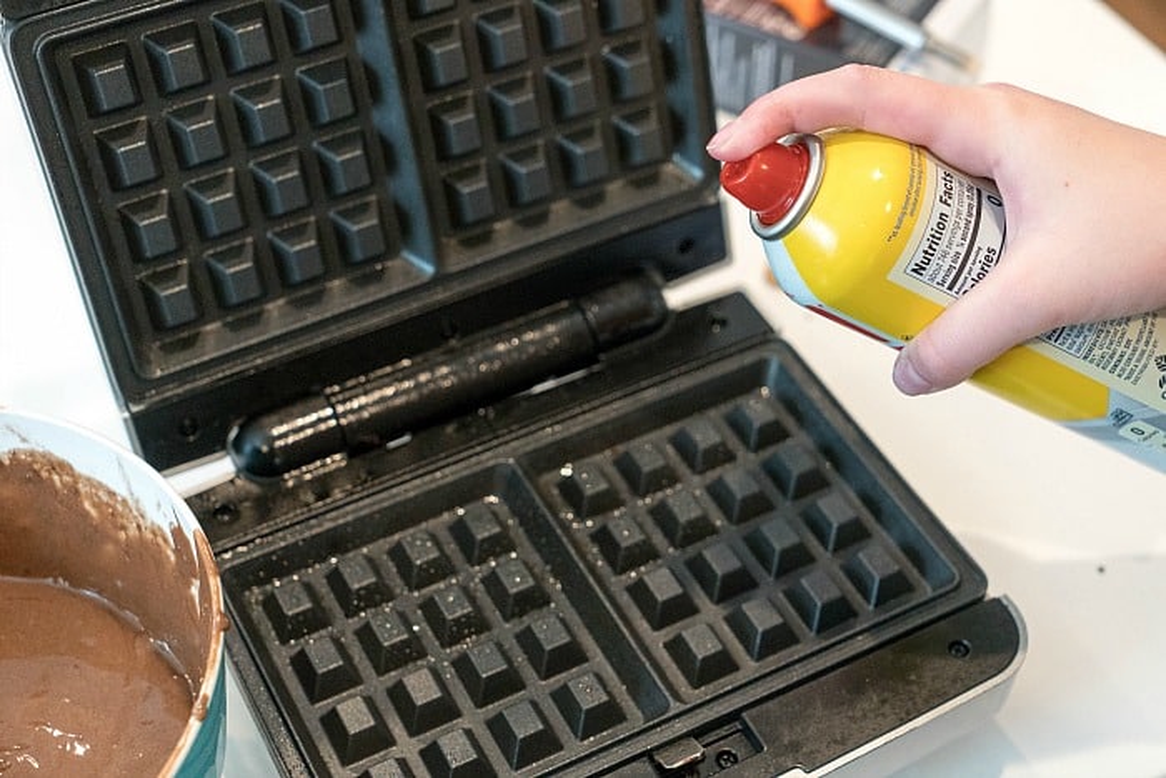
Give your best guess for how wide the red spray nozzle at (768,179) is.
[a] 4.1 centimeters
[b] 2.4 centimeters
b
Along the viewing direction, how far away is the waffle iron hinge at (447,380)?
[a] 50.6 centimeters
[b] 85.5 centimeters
b
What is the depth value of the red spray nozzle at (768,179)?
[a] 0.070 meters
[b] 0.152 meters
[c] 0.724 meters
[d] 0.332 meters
c
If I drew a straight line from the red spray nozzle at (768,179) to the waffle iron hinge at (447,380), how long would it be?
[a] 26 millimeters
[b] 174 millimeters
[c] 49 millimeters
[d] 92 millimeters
b
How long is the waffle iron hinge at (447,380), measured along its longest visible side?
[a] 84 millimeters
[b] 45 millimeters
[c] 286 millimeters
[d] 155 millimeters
d
